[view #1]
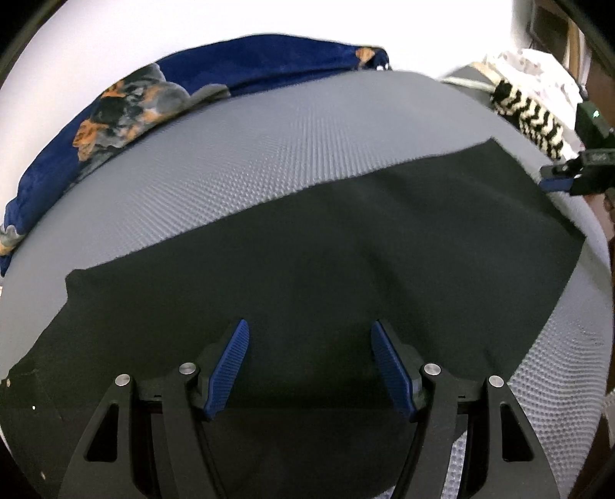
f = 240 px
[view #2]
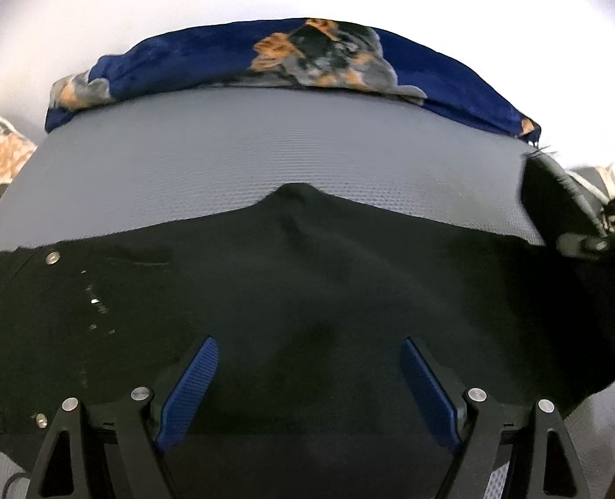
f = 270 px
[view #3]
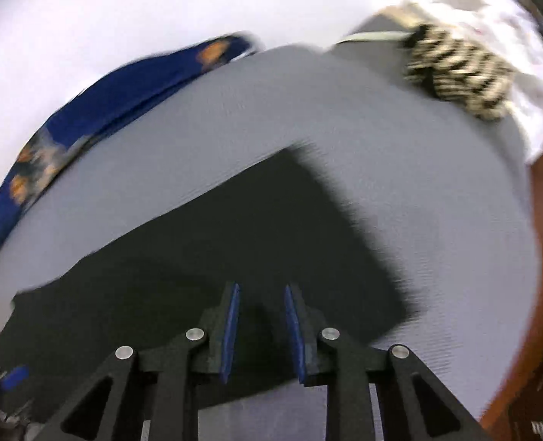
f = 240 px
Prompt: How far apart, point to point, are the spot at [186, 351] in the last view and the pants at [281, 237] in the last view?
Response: 0.139 metres

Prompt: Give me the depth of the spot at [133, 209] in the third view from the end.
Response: 0.196 metres

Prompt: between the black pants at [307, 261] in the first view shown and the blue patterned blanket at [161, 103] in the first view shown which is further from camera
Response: the blue patterned blanket

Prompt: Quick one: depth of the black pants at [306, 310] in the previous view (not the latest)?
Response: 0.156 metres

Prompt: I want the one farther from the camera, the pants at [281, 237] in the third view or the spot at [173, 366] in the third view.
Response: the pants at [281, 237] in the third view

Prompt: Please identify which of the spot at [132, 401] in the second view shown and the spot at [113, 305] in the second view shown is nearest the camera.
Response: the spot at [132, 401] in the second view shown

